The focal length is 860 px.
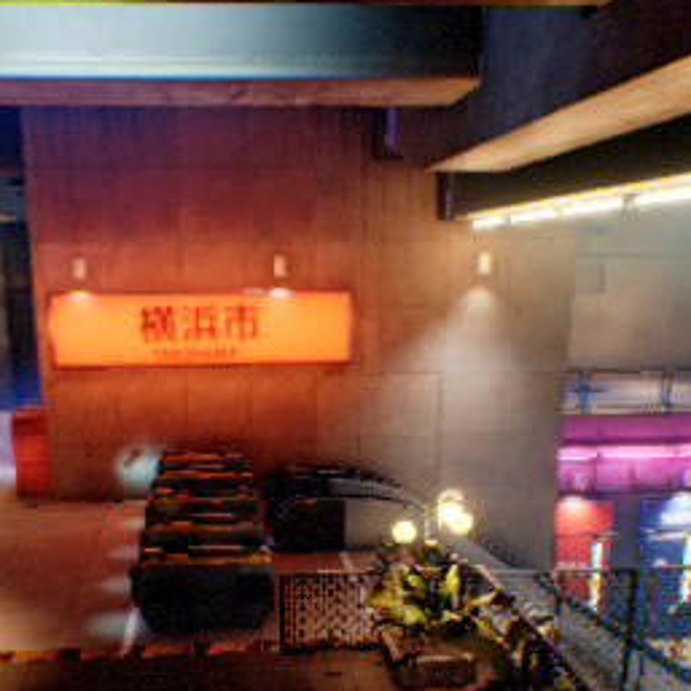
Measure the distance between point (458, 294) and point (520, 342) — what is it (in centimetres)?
190

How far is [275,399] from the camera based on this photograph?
20100 millimetres

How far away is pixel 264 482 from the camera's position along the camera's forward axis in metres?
20.0

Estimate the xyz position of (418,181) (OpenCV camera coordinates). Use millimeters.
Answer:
(1501, -3448, 20212)

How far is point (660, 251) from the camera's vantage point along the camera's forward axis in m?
47.9

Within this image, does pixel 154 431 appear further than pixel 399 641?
Yes

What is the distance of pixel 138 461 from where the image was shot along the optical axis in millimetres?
19688

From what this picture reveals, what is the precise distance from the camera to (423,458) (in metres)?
20.8

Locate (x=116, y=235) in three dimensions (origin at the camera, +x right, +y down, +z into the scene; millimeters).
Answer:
(-5081, -2307, 19239)

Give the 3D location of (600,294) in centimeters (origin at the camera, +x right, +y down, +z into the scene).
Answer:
(1314, -227, 4756)

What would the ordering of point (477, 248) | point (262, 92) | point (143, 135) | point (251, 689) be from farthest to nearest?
1. point (477, 248)
2. point (143, 135)
3. point (262, 92)
4. point (251, 689)

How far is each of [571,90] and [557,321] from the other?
12.1 m

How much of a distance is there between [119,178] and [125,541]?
25.9 feet

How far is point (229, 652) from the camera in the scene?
11.6 meters

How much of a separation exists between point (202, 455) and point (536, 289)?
8605mm

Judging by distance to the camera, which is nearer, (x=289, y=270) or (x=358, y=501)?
(x=358, y=501)

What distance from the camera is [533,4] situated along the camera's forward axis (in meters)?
8.96

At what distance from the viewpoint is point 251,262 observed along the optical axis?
1975 cm

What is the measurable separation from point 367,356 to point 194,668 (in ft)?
34.3

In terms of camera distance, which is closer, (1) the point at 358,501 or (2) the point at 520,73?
(2) the point at 520,73

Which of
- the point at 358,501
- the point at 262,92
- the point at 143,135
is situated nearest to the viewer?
the point at 262,92

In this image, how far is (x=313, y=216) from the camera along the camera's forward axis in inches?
783

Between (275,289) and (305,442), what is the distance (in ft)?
11.8
